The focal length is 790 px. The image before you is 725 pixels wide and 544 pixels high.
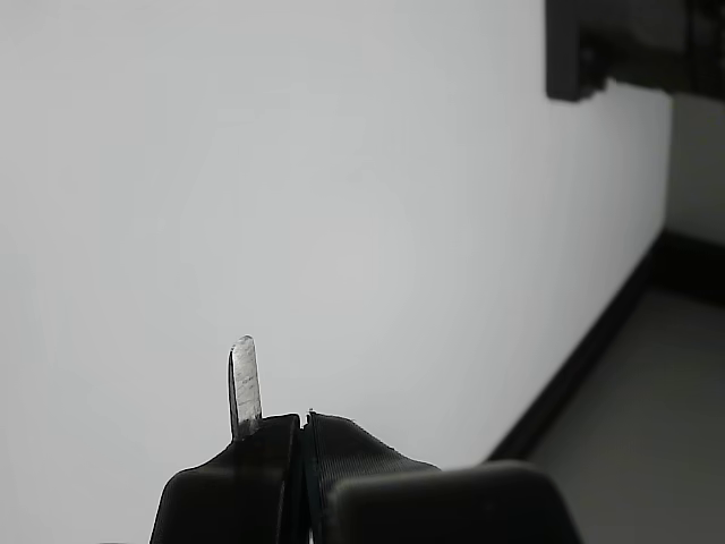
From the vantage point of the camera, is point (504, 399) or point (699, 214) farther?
point (699, 214)

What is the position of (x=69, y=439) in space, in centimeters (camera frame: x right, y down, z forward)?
(-10.5, 5.1, 24.5)

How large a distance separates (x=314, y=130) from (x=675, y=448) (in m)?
0.548

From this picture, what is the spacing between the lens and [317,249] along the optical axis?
13.05 inches

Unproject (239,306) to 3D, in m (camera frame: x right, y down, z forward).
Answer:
(-0.052, 0.006, 0.299)

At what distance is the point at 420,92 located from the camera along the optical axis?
14.42 inches

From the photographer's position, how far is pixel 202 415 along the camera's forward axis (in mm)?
298

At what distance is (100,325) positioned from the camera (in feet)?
0.797

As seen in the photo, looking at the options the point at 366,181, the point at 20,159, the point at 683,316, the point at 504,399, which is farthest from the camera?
the point at 683,316

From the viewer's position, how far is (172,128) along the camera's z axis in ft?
0.801

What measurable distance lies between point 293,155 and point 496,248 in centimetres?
21.9

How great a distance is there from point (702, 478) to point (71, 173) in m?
0.636

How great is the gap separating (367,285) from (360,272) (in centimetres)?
1.1

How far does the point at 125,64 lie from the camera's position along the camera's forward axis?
21.9cm

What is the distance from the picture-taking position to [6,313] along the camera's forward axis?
0.211 m

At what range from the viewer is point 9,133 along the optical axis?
0.632 feet

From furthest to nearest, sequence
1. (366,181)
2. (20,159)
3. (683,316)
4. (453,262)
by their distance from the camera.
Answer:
(683,316) → (453,262) → (366,181) → (20,159)

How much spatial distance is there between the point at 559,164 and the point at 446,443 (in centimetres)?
21.3

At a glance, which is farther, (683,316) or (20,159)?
(683,316)

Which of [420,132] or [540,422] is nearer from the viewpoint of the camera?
[420,132]

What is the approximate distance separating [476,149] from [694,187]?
548 millimetres

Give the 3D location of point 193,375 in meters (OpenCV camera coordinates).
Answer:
(-0.069, 0.032, 0.288)

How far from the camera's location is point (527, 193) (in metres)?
0.506
